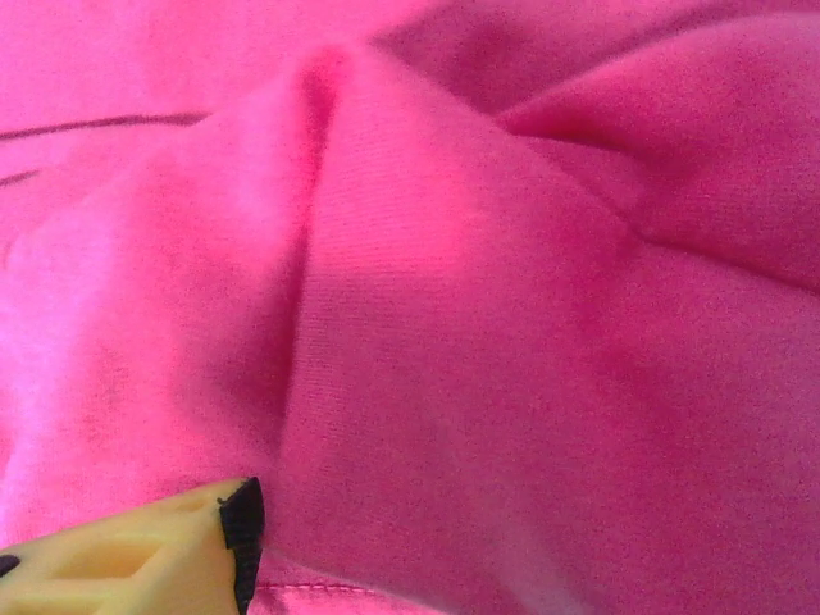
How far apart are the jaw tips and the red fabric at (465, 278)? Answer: 1.7 in
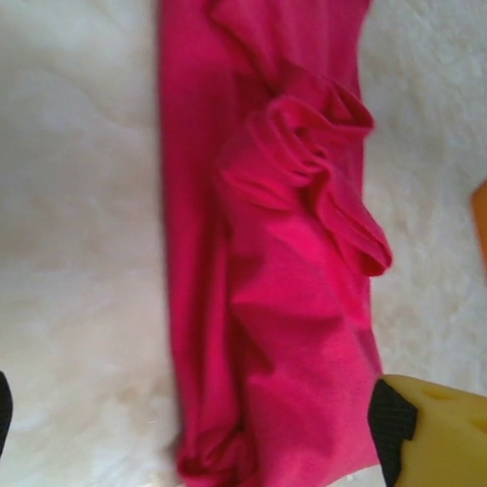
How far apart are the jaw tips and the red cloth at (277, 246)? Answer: 3.4 in
